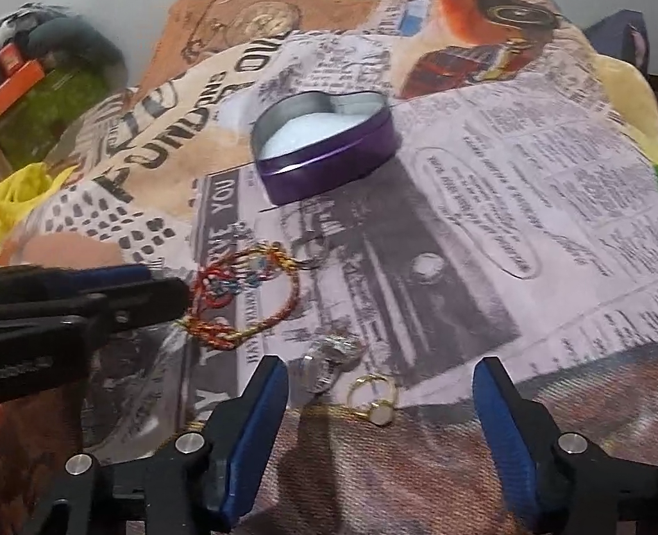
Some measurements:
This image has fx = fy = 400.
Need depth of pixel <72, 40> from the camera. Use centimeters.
118.0 cm
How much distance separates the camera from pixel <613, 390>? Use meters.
0.109 m
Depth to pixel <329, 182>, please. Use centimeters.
24.1 cm
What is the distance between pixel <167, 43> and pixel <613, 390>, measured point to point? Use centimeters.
80.1 cm
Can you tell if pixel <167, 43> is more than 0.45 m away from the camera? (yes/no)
yes
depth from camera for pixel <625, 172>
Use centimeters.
19.1 cm
